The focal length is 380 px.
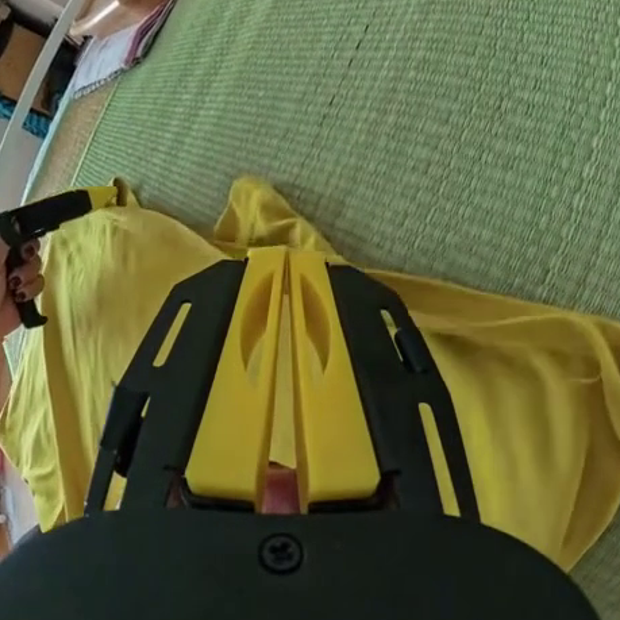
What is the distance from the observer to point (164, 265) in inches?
11.37

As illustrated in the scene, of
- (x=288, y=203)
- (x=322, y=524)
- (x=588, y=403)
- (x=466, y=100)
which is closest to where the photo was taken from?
(x=322, y=524)

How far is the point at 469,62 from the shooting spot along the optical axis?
0.171 metres

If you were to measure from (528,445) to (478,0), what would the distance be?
23.7 centimetres

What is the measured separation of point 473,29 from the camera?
168mm

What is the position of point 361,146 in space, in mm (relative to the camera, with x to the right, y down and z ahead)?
(31, -95, 209)

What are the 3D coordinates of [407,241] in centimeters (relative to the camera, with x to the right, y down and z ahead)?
(5.0, -3.5, 19.0)

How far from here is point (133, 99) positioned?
42.3cm

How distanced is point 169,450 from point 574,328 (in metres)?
0.144

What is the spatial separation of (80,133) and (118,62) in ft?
0.566

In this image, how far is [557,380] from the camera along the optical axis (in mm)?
134

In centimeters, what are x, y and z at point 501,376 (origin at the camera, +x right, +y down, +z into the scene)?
(8.0, 2.9, 14.8)

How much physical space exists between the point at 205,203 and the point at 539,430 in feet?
0.899

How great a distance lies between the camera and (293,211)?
0.222 meters

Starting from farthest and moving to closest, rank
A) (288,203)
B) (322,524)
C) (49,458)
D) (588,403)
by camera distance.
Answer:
(49,458) → (288,203) → (588,403) → (322,524)

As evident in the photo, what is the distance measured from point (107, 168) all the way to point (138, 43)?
193 millimetres

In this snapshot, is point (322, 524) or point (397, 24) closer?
point (322, 524)

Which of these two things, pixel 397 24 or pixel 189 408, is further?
pixel 397 24

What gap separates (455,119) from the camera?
17.6 cm

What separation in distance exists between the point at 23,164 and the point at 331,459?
3.045 meters

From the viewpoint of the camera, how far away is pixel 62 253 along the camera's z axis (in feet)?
1.410

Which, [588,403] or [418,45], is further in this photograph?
[418,45]

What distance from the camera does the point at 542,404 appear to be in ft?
0.446
